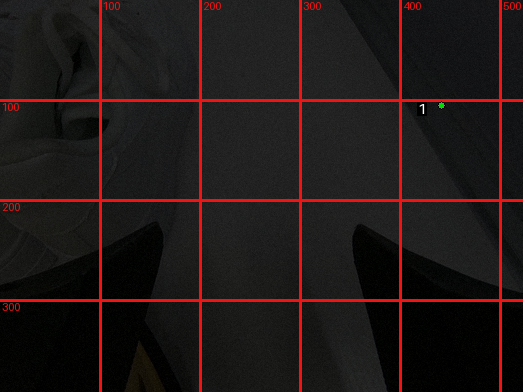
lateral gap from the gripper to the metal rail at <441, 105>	182 mm right
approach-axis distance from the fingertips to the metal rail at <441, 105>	192 mm
